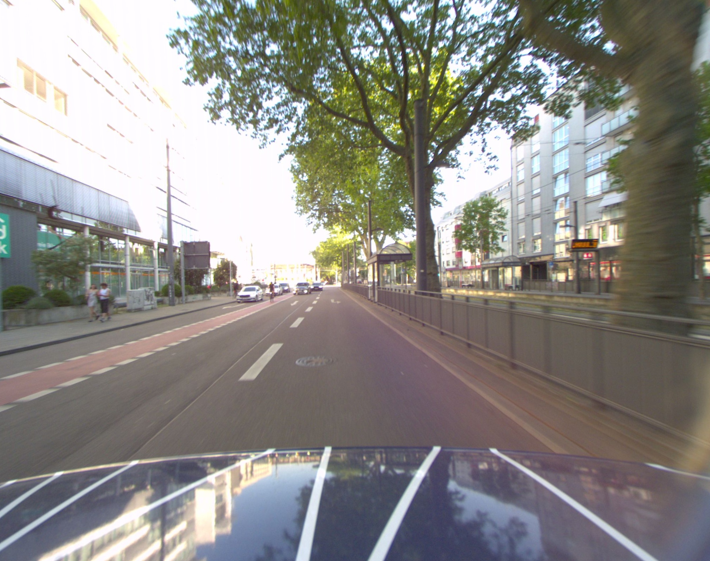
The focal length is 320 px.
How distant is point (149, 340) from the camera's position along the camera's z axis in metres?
10.0

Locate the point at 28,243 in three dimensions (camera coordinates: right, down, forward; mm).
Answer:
(-21266, -2355, 19083)

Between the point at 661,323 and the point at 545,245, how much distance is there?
45183mm

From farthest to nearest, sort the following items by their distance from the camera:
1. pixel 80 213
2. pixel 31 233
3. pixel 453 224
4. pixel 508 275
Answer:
pixel 453 224
pixel 508 275
pixel 80 213
pixel 31 233

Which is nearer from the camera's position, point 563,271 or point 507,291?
point 507,291

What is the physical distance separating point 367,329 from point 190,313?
44.5 feet

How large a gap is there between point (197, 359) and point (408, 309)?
615 centimetres

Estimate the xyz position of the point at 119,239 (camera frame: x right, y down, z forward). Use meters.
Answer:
(-24.14, -4.15, 30.78)

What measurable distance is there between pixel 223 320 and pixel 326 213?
2531cm

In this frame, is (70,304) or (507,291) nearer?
(70,304)

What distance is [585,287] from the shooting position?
2313 centimetres

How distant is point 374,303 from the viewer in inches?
711

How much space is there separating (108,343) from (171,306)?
12.8 m

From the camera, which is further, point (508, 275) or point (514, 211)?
point (514, 211)

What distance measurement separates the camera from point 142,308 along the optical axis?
18259 millimetres

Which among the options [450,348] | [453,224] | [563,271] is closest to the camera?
[450,348]

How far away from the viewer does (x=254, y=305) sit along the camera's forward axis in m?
24.1

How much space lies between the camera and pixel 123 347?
29.7ft

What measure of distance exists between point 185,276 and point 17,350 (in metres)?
19.1

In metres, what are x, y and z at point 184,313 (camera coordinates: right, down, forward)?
(-10.46, 1.99, 18.62)

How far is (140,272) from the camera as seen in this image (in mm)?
34497

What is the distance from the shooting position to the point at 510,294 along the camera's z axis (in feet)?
84.7

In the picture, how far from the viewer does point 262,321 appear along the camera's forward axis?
14.0 m
